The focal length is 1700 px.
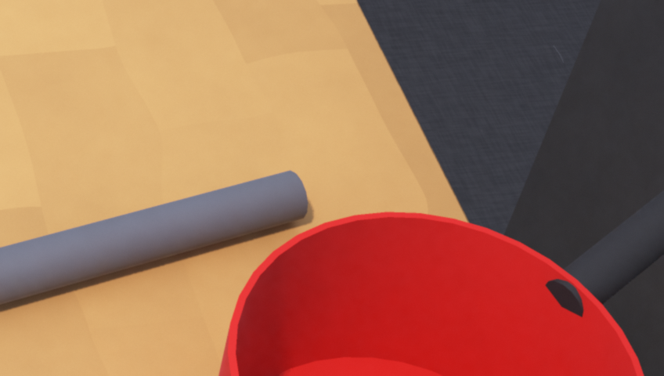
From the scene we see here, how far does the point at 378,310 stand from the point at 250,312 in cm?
8.5

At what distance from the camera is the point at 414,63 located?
2207mm

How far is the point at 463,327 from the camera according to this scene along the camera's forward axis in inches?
29.86

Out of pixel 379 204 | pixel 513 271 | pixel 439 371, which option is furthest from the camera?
pixel 379 204

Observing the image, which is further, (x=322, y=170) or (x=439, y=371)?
(x=322, y=170)

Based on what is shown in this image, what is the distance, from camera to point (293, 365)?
76.4 centimetres

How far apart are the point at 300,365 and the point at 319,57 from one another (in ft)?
0.727

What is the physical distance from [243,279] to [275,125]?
0.111m

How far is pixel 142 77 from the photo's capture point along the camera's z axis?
887mm

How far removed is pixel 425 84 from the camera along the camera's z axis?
7.162 ft

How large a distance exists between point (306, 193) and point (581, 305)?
0.190 m

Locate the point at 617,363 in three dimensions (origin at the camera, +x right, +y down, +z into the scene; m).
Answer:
(0.117, 0.072, 0.697)

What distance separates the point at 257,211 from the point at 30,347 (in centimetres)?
12.8

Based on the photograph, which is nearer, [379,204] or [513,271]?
[513,271]

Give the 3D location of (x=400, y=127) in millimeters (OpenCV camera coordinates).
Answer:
(36, -32, 903)

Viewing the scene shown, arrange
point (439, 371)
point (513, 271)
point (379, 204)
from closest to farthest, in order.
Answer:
point (513, 271)
point (439, 371)
point (379, 204)

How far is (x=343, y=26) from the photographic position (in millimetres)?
953

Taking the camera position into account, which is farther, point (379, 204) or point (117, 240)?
point (379, 204)

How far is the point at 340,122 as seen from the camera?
0.895 meters

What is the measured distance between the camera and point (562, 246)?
3.947 ft

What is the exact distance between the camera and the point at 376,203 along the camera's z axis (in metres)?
0.858

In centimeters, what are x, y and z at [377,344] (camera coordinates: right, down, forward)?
(2.1, 7.1, 77.4)

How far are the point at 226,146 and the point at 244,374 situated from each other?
0.552ft
